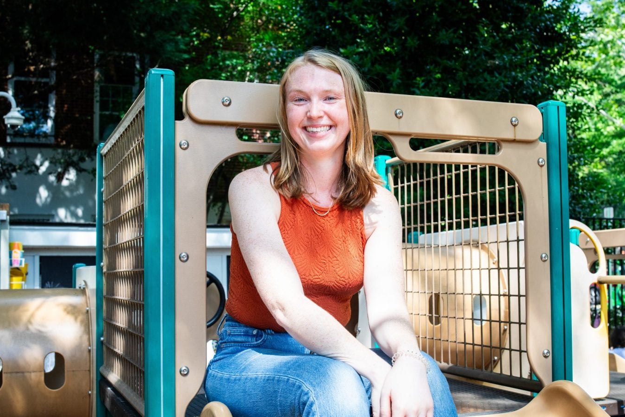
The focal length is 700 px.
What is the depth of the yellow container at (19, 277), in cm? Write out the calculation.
Endpoints: (18, 266), (18, 289)
Physical size: about 25.2 cm
Apparent size = 289 - 266 = 23 px
Distance from the camera = focal length * physical size / apparent size = 700 * 25.2 / 23 = 767.0 cm
